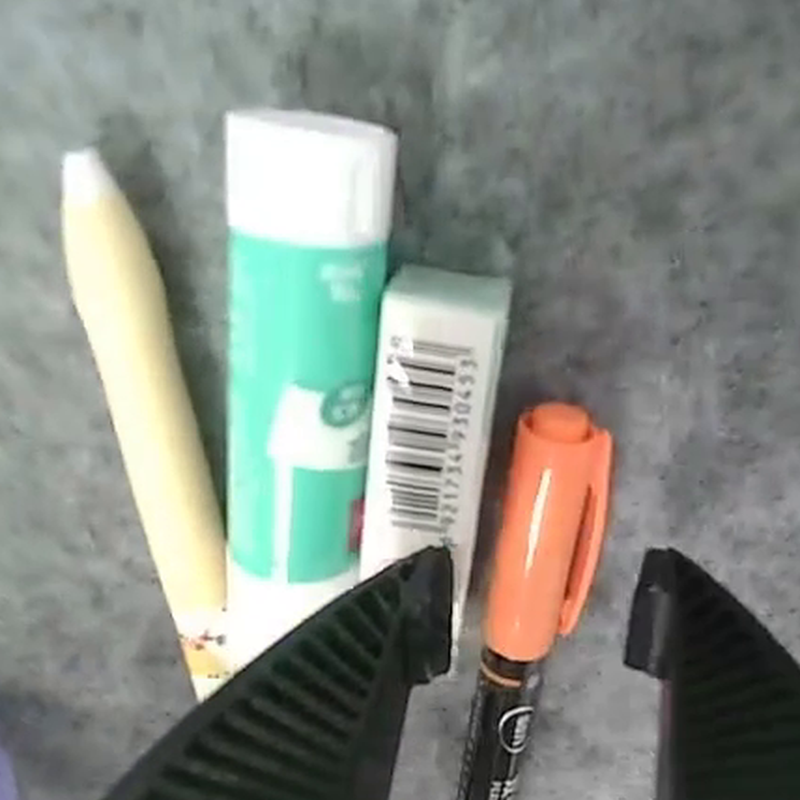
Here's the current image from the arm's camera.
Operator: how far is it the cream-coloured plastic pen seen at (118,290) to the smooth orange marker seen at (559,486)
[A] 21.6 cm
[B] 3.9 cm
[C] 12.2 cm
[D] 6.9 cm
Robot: D
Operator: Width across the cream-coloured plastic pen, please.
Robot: 1.1 cm.
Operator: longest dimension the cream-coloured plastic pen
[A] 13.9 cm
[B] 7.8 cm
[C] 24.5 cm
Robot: B
